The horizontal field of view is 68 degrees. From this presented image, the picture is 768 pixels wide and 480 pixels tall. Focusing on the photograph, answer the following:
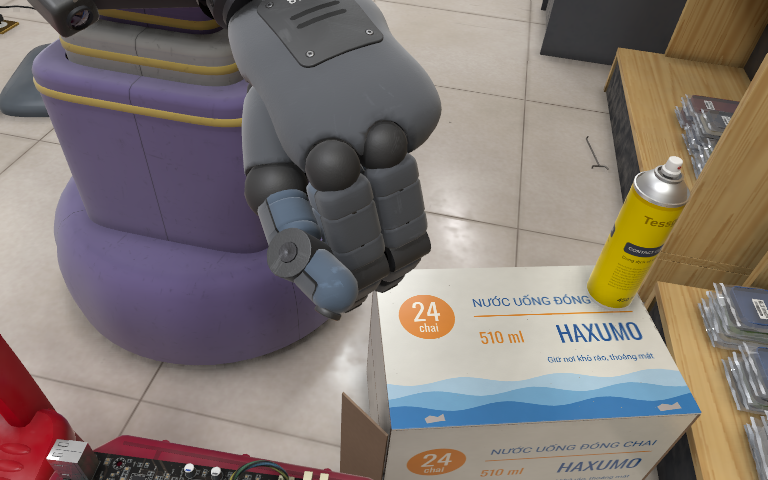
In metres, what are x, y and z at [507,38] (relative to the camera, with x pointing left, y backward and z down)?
(-0.442, -2.055, -0.722)

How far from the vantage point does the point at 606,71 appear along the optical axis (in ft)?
6.290

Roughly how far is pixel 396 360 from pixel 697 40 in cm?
147.7

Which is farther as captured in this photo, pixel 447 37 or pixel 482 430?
pixel 447 37

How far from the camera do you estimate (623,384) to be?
28.35 inches

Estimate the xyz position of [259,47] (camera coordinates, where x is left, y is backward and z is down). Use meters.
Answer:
(0.045, -0.206, -0.069)

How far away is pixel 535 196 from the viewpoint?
1.405 m

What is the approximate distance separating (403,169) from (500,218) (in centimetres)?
117.1

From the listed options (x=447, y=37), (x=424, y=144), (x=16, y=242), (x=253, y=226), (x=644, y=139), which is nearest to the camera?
(x=253, y=226)

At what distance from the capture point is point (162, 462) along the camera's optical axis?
1.350ft

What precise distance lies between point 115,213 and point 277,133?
0.818 meters

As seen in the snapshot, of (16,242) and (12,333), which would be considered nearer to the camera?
(12,333)

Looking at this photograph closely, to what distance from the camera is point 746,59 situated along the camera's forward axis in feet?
5.449

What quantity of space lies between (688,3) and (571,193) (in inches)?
26.92

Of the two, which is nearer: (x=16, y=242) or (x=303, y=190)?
(x=303, y=190)

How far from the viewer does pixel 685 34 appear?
5.411 feet

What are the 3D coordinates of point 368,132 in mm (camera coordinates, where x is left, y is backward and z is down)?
(5, -191, -36)

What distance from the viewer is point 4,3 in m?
1.996

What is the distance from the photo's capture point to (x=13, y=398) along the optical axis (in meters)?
0.576

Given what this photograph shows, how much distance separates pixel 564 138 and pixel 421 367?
1089 millimetres

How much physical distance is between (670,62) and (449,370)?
55.02 inches

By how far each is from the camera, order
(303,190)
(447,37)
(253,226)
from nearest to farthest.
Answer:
(303,190) → (253,226) → (447,37)

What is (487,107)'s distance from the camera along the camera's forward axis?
5.569 feet
